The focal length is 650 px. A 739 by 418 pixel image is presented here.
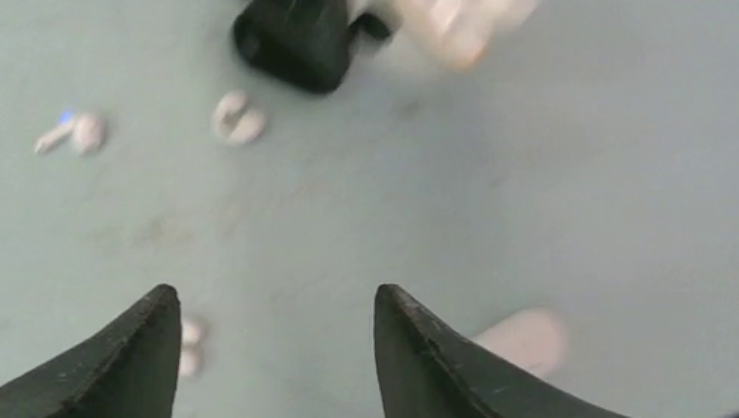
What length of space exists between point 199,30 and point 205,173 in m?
0.079

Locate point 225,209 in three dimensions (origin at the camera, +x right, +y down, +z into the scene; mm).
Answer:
(-76, 0, 331)

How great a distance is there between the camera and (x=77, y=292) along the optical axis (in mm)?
290

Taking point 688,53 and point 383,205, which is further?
point 688,53

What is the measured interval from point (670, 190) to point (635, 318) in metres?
0.097

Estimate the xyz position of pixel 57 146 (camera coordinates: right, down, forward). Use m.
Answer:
(-0.151, -0.030, 0.297)

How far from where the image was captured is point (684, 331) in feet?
1.527

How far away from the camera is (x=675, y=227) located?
47.8 cm

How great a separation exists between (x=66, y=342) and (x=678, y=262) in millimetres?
397

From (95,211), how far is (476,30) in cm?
20.2

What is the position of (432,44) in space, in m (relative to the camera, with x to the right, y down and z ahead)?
(0.017, -0.046, 0.186)

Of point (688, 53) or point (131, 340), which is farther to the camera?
point (688, 53)

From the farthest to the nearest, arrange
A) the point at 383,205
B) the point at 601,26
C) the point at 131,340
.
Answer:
1. the point at 601,26
2. the point at 383,205
3. the point at 131,340

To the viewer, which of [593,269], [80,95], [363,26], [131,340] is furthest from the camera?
[593,269]

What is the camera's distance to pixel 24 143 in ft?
0.952

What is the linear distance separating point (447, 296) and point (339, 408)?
0.300 ft

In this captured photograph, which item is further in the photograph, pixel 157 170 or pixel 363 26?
pixel 157 170

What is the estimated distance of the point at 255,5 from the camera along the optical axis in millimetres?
202

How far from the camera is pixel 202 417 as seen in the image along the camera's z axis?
1.011 ft

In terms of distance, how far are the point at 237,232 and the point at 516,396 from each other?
0.858 ft

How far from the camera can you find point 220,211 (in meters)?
0.329

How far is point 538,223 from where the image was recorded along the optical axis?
0.423 meters

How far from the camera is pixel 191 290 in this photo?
0.316 m
